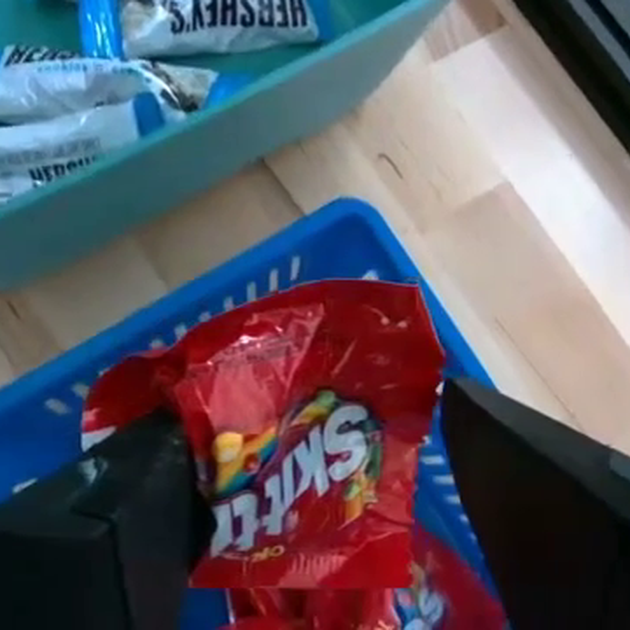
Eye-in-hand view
The distance separating the red candy packet at pixel (301,440) from the fingertips is 1.6 cm.
